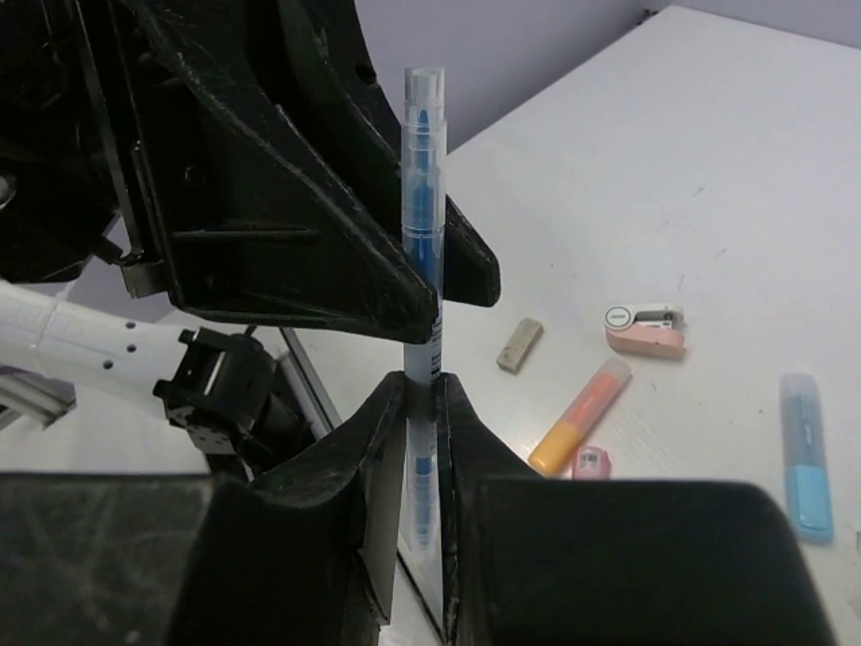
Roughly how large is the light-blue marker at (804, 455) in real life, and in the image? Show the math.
Physical span ~ 11.9 cm
Endpoints: (797, 375), (812, 542)
Span in pixels = sqrt((812 - 797)**2 + (542 - 375)**2) = 168 px
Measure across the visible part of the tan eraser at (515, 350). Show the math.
Physical span ~ 5.6 cm
Endpoints: (504, 369), (535, 320)
Span in pixels = sqrt((535 - 504)**2 + (369 - 320)**2) = 58 px
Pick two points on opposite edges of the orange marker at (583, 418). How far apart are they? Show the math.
Physical span ~ 2.6 cm
Endpoints: (567, 406), (594, 427)
Span in pixels = sqrt((594 - 567)**2 + (427 - 406)**2) = 34 px
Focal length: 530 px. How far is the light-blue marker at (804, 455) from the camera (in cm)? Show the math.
Depth = focal length * physical span / span in pixels = 530 * 11.9 / 168 = 37.5 cm
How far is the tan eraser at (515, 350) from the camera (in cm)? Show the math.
Depth = focal length * physical span / span in pixels = 530 * 5.6 / 58 = 51.2 cm
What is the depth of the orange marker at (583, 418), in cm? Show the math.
Depth = focal length * physical span / span in pixels = 530 * 2.6 / 34 = 40.5 cm
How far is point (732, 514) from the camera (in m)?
0.033
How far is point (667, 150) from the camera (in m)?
0.589
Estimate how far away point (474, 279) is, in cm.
13.6
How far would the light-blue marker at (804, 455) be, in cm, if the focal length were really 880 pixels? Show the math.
Depth = focal length * physical span / span in pixels = 880 * 11.9 / 168 = 62.3 cm
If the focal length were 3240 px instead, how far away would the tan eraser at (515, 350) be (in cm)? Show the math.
Depth = focal length * physical span / span in pixels = 3240 * 5.6 / 58 = 312.8 cm
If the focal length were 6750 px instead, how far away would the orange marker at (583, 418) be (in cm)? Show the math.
Depth = focal length * physical span / span in pixels = 6750 * 2.6 / 34 = 516.2 cm
